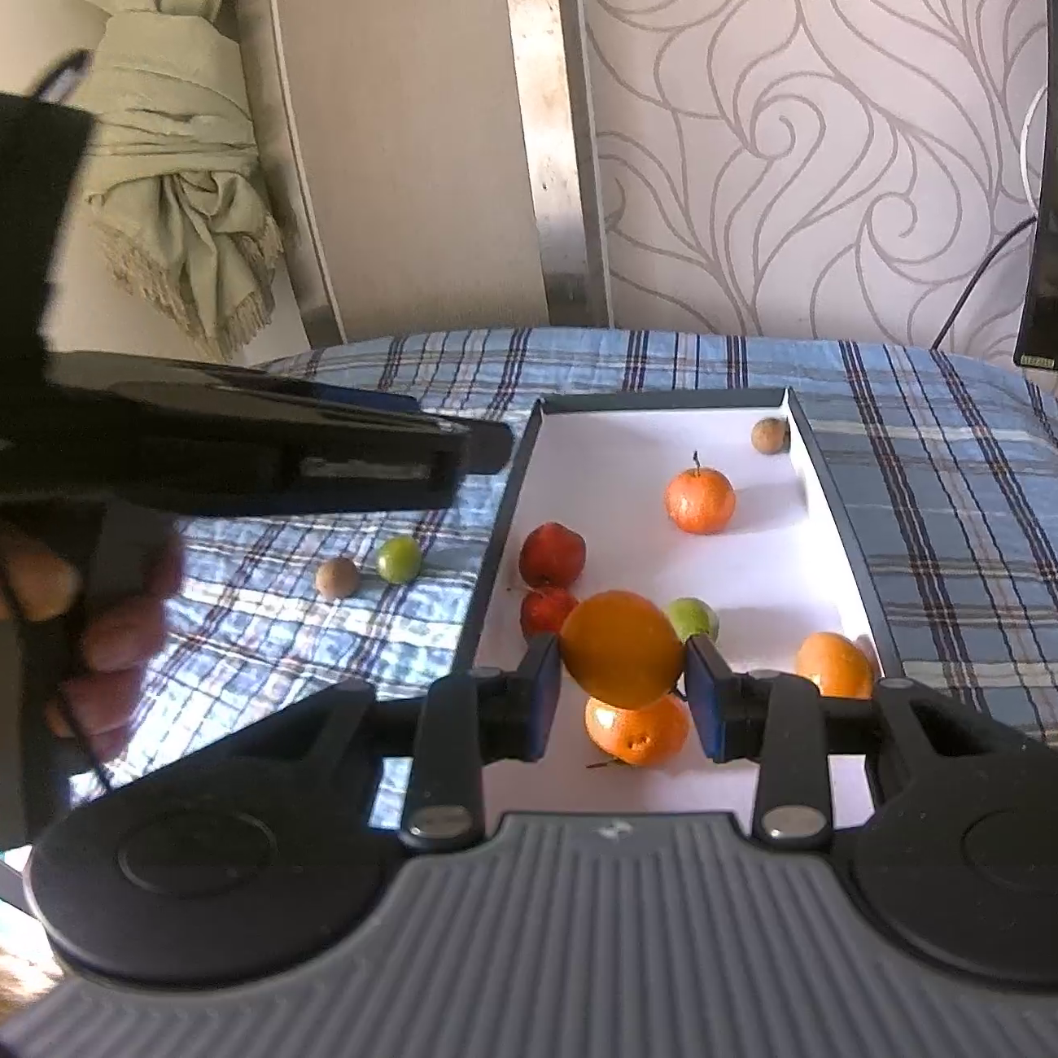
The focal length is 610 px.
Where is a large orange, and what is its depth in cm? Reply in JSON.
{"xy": [619, 648], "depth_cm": 13.1}
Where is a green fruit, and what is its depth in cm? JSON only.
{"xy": [398, 556], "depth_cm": 31.7}
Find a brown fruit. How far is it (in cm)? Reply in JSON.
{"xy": [769, 435], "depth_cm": 38.4}
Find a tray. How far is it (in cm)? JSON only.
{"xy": [782, 574], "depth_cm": 30.5}
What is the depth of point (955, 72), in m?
0.416
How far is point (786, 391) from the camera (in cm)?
38.9
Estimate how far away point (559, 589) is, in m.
0.274
